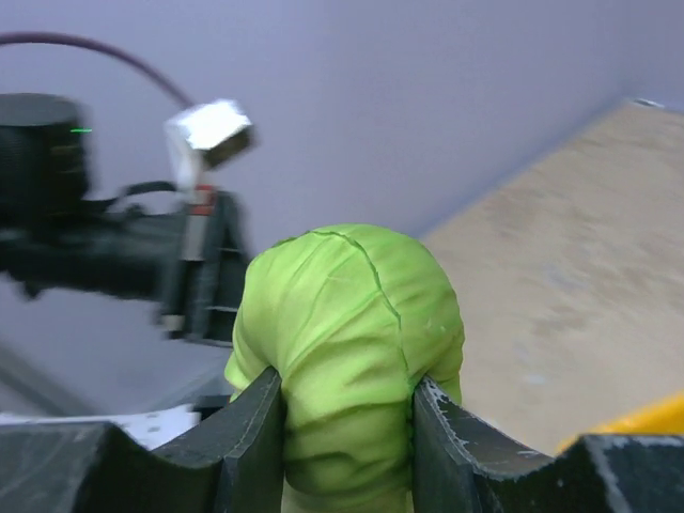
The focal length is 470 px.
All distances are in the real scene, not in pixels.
1. Give an estimate of the distance between the point at 391,269 and the point at 113,301. A rough figure will do.
650 mm.
2. Is the point at 113,301 more remote from the camera than the point at 537,410?
Yes.
3. How much farther from the camera is the point at 479,199 than the point at 391,269? A rough figure will do.
627 mm.
4. the point at 111,98 vs the point at 12,94, which is further away
The point at 111,98.
5. How far from the point at 479,199 is the point at 537,410? A rough figure will do.
395 mm.
6. So how far away from us is the point at 331,192 in this picture? A rough figure will do.
707 mm.
